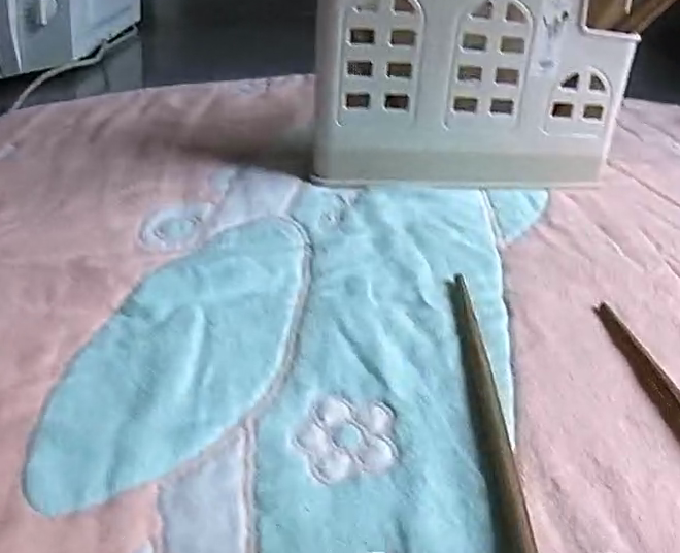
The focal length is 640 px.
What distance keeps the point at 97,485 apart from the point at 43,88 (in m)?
0.64

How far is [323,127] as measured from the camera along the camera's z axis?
0.38 meters

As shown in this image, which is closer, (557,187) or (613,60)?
(613,60)

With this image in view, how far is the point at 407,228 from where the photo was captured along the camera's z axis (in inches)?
13.34

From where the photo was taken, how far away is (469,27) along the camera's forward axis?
0.34m

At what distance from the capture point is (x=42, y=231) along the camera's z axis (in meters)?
0.35

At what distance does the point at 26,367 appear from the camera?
0.820 feet

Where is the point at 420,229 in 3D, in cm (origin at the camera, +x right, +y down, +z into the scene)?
(4.2, -2.5, 33.7)

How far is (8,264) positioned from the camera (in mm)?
322

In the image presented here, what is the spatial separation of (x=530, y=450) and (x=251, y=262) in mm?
164

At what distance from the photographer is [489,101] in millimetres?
361

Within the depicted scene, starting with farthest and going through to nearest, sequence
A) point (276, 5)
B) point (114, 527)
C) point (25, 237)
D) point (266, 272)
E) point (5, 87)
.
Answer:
point (276, 5) → point (5, 87) → point (25, 237) → point (266, 272) → point (114, 527)

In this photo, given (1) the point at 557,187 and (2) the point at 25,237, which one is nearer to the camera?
(2) the point at 25,237

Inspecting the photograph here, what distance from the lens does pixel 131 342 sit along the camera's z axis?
26.2cm

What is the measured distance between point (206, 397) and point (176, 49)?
0.72 meters

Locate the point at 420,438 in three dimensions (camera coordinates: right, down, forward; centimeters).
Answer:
(2.8, 5.6, 21.5)

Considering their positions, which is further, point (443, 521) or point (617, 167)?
point (617, 167)

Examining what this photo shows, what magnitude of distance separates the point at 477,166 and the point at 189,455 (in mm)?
254

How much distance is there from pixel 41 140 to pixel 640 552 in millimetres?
522

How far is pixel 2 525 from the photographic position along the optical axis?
0.601ft

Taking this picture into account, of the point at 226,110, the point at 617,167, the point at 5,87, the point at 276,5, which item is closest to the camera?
the point at 617,167

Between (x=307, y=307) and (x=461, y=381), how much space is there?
0.08 m

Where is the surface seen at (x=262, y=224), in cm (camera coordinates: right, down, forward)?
(-4.3, -2.9, 34.4)
